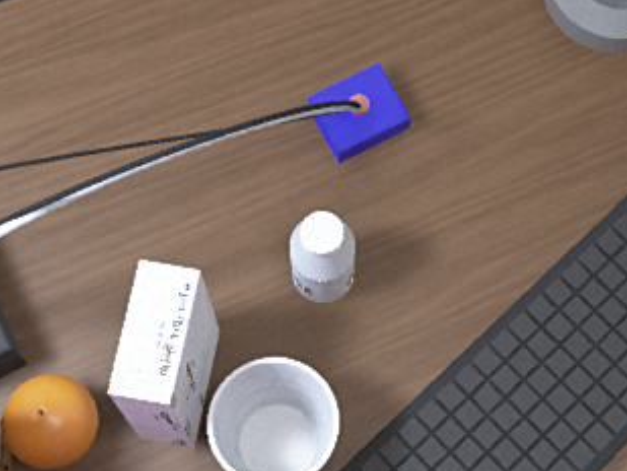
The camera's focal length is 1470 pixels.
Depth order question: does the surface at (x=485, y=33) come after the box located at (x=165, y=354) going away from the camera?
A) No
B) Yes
B)
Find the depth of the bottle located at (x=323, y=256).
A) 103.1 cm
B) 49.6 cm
A)
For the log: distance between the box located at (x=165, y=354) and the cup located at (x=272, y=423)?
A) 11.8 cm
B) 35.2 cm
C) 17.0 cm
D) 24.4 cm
C)
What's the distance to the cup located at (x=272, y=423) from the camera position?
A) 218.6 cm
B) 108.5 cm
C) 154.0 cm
B)
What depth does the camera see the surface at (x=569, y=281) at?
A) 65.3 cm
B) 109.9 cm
B)
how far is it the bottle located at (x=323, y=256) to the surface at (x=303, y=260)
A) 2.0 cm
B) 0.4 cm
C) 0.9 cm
A)
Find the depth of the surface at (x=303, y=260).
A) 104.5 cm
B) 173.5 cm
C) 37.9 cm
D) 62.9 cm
A)
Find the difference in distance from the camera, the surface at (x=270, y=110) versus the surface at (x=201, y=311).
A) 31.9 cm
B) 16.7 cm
B)
